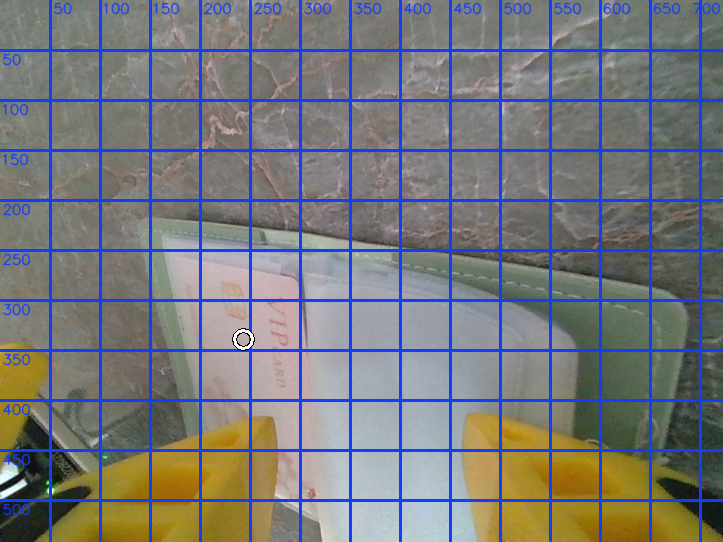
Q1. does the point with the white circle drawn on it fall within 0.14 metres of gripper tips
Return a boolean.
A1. True

